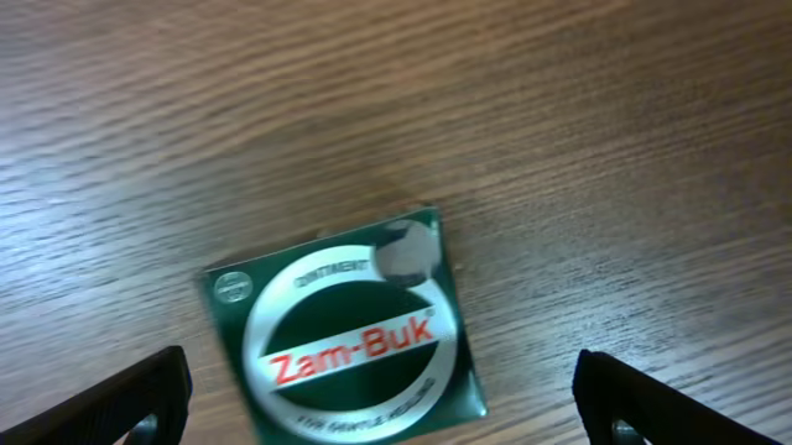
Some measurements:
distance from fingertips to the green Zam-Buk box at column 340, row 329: 2 cm
